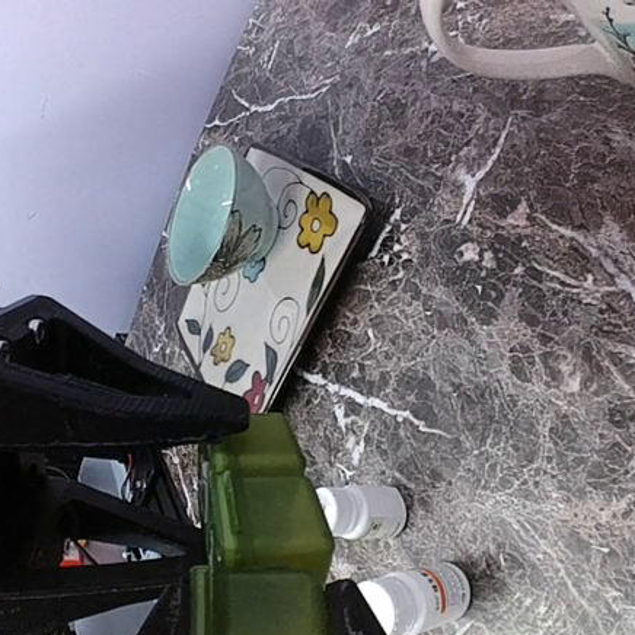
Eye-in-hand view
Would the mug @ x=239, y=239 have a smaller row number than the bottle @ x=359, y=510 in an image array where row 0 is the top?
yes
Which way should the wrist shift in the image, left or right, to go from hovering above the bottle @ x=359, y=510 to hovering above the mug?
left
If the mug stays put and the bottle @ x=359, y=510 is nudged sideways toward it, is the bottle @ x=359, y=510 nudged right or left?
left
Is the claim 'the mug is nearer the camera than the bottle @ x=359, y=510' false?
yes
